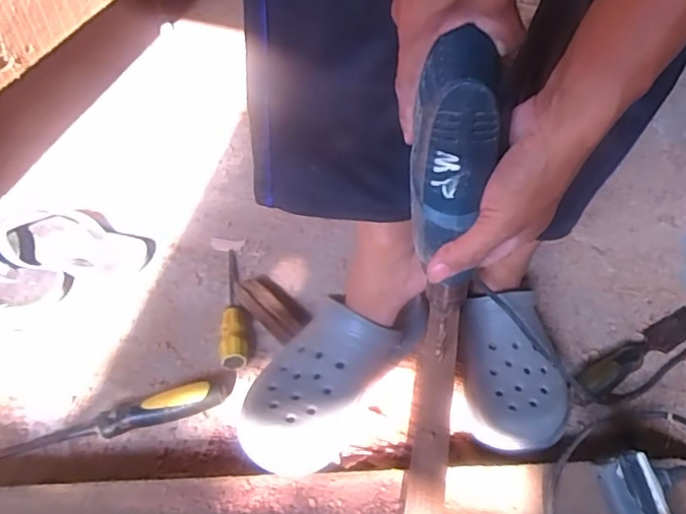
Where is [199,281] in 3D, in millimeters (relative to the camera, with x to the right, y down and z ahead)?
(-194, 34, 816)

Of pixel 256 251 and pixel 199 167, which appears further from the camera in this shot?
pixel 199 167

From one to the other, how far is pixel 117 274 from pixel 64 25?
491mm

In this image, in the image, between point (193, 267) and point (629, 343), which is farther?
point (193, 267)

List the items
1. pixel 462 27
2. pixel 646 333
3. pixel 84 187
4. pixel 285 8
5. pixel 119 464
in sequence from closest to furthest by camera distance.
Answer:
pixel 462 27 < pixel 285 8 < pixel 119 464 < pixel 646 333 < pixel 84 187

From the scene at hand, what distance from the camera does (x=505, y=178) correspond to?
0.35 m

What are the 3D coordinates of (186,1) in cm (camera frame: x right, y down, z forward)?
(-36.2, -60.0, 138.4)

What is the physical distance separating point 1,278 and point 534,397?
70.7 centimetres

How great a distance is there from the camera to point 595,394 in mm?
633

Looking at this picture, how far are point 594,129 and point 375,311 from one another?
1.027 ft

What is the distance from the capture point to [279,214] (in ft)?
2.97

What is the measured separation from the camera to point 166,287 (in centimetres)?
81.0

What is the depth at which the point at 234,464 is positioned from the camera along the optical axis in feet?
2.01

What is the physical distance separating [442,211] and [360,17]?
16.5cm

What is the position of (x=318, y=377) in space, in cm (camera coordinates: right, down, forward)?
(-2.3, 12.0, 58.0)

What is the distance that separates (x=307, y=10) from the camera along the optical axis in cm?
43.3

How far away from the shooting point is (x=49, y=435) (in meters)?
0.67

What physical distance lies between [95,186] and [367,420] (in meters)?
0.79

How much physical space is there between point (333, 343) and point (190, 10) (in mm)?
1096

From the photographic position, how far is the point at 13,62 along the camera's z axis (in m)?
0.93

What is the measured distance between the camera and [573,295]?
75.8 cm

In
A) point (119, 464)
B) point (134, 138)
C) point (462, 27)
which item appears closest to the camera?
point (462, 27)

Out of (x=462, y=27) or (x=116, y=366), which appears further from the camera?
(x=116, y=366)
